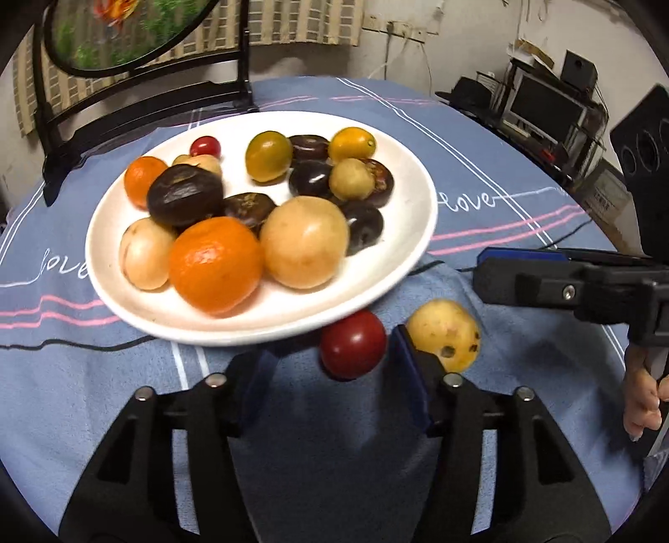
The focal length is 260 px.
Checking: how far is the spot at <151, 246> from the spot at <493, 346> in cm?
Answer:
approx. 19.9 centimeters
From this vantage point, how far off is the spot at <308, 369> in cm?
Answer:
approx. 11.5 centimeters
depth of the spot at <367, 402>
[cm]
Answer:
approx. 10.6 centimeters
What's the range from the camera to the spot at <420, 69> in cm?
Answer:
approx. 93.7 centimeters
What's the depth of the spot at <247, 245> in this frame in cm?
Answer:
approx. 11.0 centimeters
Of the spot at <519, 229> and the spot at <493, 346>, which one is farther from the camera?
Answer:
the spot at <519, 229>
